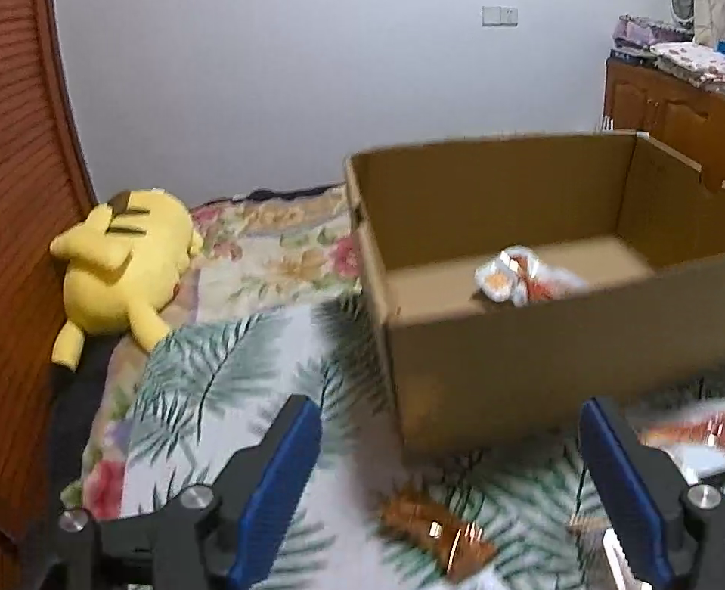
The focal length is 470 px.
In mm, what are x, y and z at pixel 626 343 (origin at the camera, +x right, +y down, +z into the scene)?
(153, 30, 240)

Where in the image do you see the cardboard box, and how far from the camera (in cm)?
(577, 362), 24.2 cm

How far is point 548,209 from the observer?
44.5 cm

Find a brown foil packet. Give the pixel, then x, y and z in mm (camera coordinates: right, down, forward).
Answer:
(438, 529), at (37, 130, 232)

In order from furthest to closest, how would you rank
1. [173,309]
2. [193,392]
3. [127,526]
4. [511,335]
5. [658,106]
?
[658,106] > [173,309] > [193,392] > [511,335] > [127,526]

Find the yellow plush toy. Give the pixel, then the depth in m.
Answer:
[116,264], 0.762 m

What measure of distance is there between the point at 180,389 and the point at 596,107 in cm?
236.4

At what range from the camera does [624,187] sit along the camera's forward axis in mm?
439

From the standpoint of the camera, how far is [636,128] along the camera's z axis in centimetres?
179.7

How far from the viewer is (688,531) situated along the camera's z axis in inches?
2.33

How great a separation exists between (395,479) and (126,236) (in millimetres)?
839

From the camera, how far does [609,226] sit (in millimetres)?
465

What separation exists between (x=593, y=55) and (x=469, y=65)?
0.661 meters

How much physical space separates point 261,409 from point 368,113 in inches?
71.49

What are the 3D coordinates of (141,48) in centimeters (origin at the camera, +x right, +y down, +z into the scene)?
(-97.0, -98.8, 158.2)

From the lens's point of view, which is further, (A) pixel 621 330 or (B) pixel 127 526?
(A) pixel 621 330

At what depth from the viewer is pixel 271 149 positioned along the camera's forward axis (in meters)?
1.953

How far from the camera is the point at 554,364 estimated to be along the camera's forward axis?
239mm

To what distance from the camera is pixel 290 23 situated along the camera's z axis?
1643 mm

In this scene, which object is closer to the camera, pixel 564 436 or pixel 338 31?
pixel 564 436

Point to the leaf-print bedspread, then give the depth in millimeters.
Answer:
(215, 377), 372 millimeters
